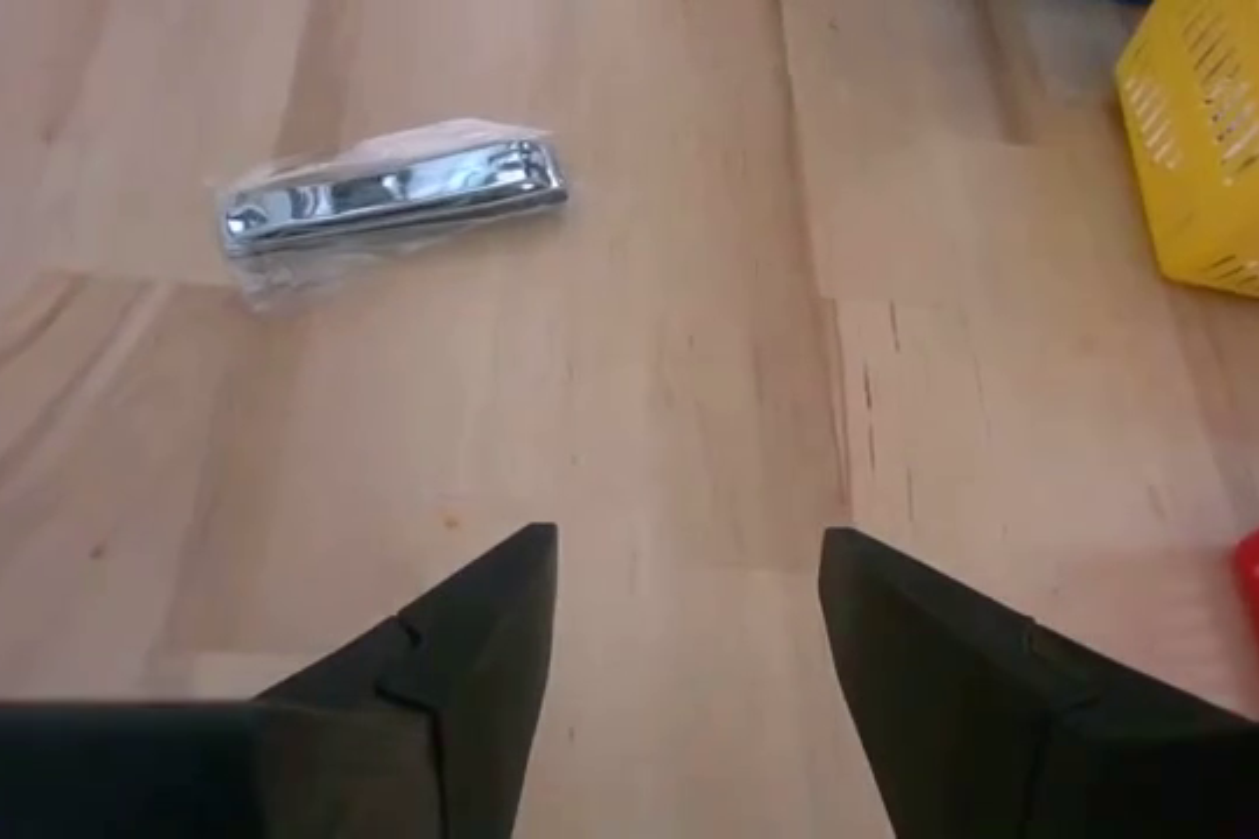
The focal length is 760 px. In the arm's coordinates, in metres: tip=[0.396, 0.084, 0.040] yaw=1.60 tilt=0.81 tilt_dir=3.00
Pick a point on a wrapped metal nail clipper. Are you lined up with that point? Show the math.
Wrapped metal nail clipper: pixel (390, 192)
Spot straight below the gripper: (640, 620)
Offset right in the picture: about -0.060 m
Offset up in the picture: about 0.093 m
Picture right, in the arm's axes = (cos(yaw), sin(yaw)) = (cos(1.60), sin(1.60)) = (-0.029, 1.000)
Picture up, in the arm's axes = (-sin(yaw), cos(yaw)) = (-1.000, -0.029)
Move = offset right * picture right + offset up * picture up = -0.060 * (-0.029, 1.000) + 0.093 * (-1.000, -0.029) = (-0.091, -0.063) m
New position = tip + move = (0.396, 0.084) + (-0.091, -0.063) = (0.305, 0.021) m
Distance to move = sqrt((-0.091)^2 + (-0.063)^2) = 0.111 m
Lined up (within 0.02 m)? 0.111 >= 0.02, so no
